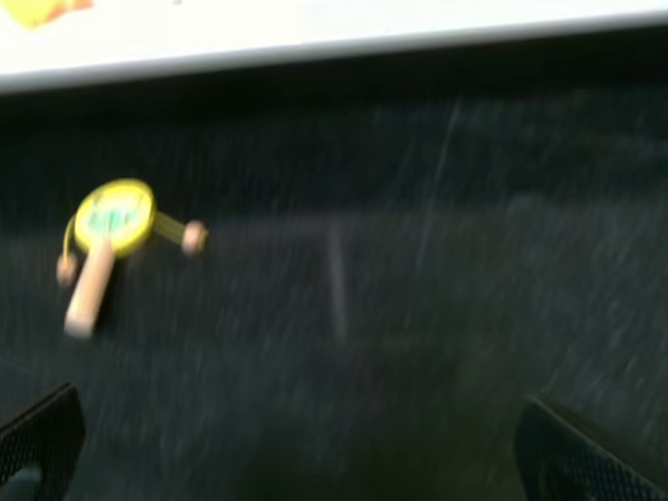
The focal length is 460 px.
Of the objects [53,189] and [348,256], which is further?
[53,189]

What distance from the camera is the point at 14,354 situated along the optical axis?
0.247 m

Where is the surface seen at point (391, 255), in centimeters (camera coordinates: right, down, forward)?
(3.3, 0.3, 26.8)

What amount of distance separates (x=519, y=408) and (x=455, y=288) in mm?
67

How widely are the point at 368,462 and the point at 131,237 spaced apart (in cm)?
19.3

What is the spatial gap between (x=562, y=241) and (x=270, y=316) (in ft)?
0.556

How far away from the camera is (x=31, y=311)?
0.262 metres

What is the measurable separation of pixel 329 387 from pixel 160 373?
90 millimetres

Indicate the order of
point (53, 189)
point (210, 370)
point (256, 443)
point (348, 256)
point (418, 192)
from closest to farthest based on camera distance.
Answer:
point (256, 443)
point (210, 370)
point (348, 256)
point (418, 192)
point (53, 189)

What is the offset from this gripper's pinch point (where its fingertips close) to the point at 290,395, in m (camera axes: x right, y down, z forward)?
(-0.014, 0.041, 0.126)

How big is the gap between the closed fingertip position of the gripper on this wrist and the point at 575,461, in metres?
0.052

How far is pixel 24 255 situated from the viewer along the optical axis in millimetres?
286

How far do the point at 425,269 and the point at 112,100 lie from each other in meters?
0.290

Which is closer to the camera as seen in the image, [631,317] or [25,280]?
[631,317]

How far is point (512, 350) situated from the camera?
0.232 m

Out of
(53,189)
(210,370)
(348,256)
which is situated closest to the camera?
(210,370)

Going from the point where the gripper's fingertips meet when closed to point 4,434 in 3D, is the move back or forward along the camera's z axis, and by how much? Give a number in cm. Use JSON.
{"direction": "back", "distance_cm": 3.0}

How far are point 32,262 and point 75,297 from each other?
62 millimetres

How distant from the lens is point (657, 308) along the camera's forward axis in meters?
0.240

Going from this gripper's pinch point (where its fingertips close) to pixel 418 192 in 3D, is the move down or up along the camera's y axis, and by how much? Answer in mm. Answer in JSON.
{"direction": "up", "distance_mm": 68}

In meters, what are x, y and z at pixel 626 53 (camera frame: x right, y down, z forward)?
(0.209, -0.141, 0.344)

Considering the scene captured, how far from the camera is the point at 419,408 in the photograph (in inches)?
8.61

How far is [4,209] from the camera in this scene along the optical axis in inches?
12.18

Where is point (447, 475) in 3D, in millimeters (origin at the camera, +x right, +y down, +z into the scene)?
(49, 98, 202)

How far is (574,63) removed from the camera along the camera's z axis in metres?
0.344

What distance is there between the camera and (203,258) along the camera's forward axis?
0.275 m

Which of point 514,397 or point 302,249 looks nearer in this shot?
point 514,397
